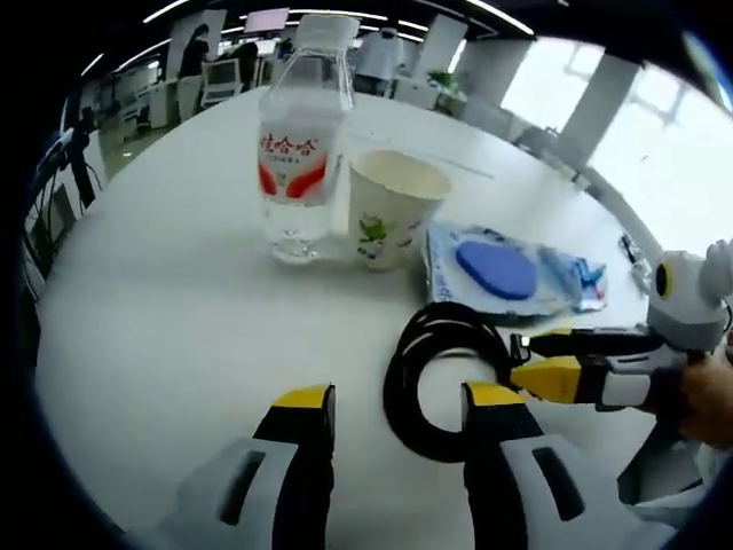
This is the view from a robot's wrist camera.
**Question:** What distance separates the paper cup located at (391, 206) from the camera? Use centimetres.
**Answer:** ~14.9 cm.

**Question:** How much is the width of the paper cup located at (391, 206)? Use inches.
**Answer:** ~2.2 in.

